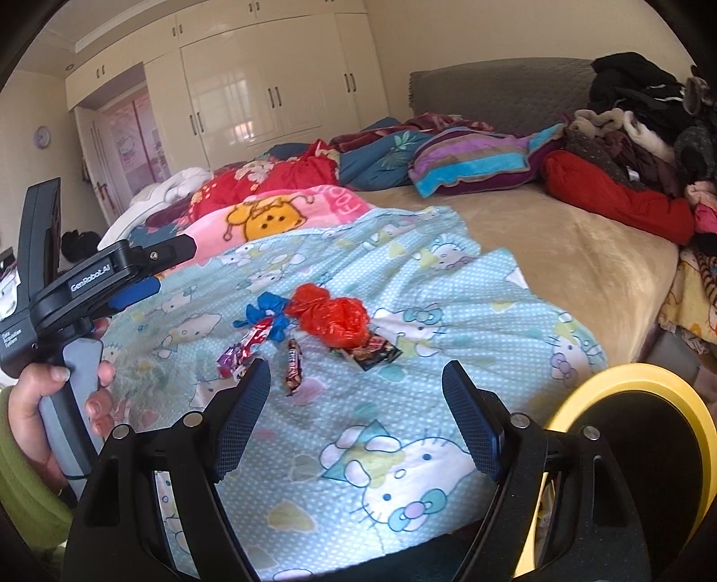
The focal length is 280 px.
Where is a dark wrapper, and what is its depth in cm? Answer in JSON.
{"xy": [376, 351], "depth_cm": 26.5}
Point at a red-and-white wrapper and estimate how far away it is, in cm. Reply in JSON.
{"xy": [257, 335], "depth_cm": 31.8}
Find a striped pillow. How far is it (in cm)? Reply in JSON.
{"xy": [474, 161], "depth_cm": 63.8}
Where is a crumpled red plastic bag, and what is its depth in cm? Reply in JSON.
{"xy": [334, 315], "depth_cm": 26.8}
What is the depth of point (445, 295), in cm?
34.1
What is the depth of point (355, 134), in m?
1.305
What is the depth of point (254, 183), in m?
0.792
